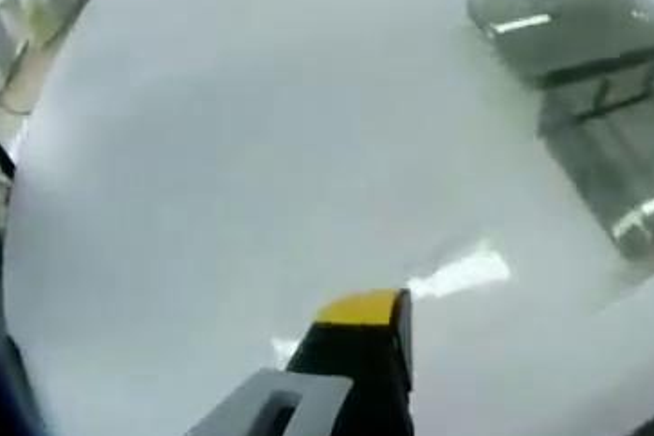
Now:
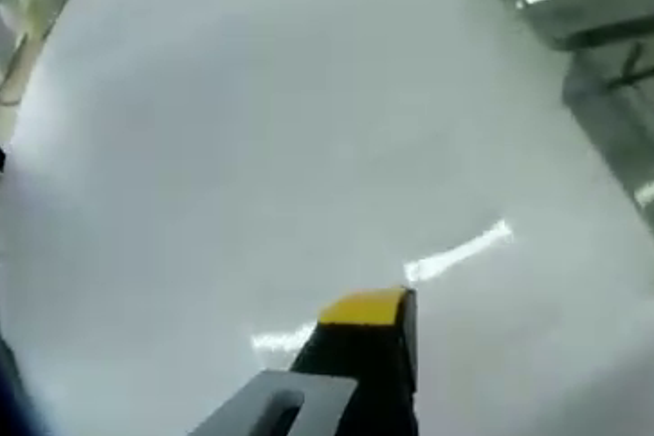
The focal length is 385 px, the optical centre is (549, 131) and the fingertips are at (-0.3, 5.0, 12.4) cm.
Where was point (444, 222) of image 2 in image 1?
[431, 244]
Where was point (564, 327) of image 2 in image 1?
[540, 335]
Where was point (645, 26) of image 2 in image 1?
[612, 63]
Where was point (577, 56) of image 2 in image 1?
[550, 93]
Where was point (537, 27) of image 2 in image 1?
[517, 67]
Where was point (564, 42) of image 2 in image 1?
[541, 80]
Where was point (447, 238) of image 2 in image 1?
[431, 258]
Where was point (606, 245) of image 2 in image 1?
[573, 261]
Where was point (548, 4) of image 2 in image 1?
[527, 46]
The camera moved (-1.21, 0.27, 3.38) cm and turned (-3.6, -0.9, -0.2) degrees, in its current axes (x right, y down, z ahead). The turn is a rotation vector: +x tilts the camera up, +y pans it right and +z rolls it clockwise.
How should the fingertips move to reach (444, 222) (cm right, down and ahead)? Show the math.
Same point in image 1: (431, 244)
Lens distortion: too large to triangulate
Depth ≈ 17.1 cm
Right of the camera ≈ -4.9 cm
Down from the camera ≈ 4.3 cm
From the fingertips = (right, down, depth) − fingertips = (-4.9, 4.3, 17.1) − (-0.3, 5.0, 12.4) = (-4.6, -0.7, 4.7) cm
Between the fingers? no
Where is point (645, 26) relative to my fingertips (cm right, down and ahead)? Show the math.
Same point in image 1: (612, 63)
Lens distortion: too large to triangulate
Depth ≈ 22.7 cm
Right of the camera ≈ 6.0 cm
Down from the camera ≈ -6.5 cm
From the fingertips = (right, down, depth) − fingertips = (6.0, -6.5, 22.7) − (-0.3, 5.0, 12.4) = (6.3, -11.5, 10.3) cm
Between the fingers? no
